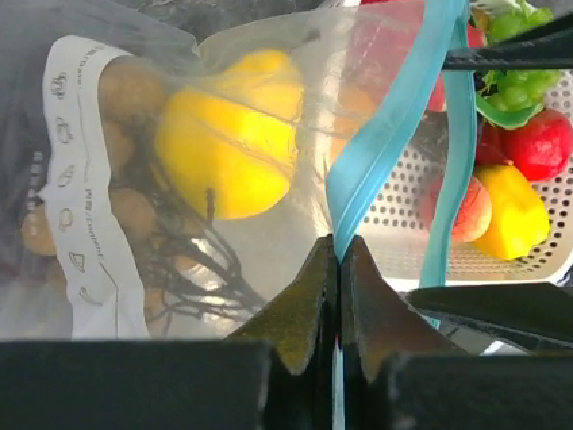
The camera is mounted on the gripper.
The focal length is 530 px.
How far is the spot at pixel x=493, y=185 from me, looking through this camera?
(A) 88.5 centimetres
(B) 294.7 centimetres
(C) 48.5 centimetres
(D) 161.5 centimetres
C
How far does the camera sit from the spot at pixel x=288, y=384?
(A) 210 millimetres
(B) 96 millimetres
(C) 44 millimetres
C
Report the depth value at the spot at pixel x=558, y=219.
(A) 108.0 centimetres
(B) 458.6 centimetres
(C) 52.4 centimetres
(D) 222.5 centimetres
C
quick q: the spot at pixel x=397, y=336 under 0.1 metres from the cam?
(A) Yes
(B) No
A
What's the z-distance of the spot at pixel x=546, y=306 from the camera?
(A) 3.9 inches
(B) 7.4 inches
B
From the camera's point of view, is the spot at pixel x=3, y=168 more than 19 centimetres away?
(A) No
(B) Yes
B
